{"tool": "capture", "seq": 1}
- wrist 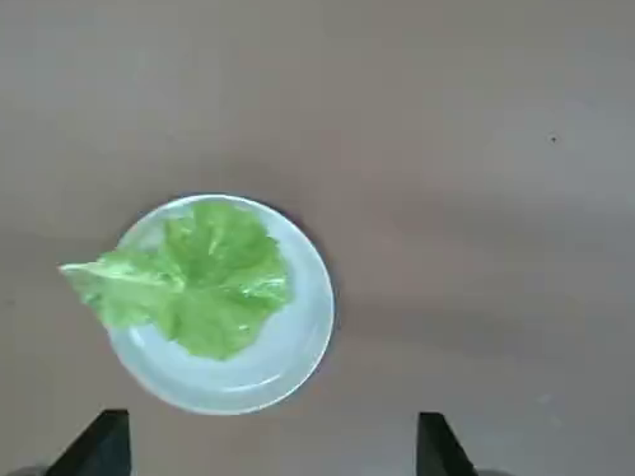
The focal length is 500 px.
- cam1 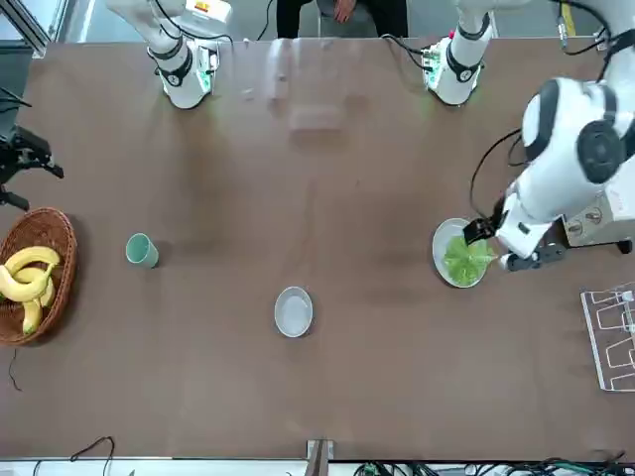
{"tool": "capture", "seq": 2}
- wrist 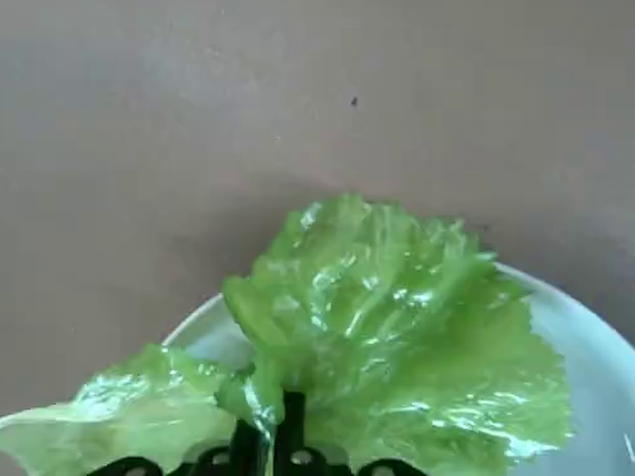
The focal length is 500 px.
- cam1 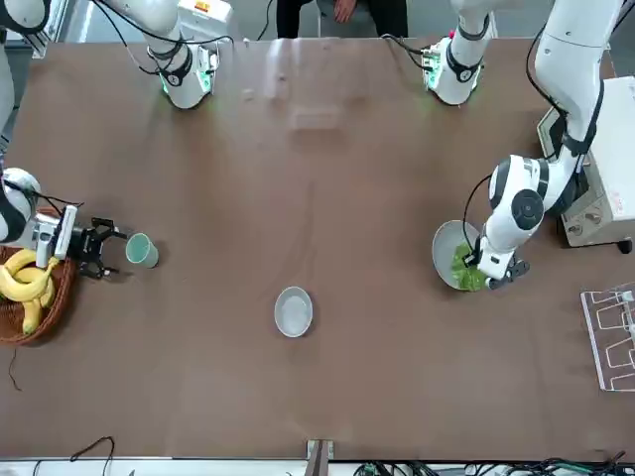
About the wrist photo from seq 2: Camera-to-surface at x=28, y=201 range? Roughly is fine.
7 inches
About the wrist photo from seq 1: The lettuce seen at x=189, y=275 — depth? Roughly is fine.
15 inches
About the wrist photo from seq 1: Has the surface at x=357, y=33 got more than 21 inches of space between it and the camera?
No
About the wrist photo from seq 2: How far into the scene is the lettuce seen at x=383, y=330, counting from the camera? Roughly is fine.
6 inches
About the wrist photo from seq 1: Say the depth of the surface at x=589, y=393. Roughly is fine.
17 inches
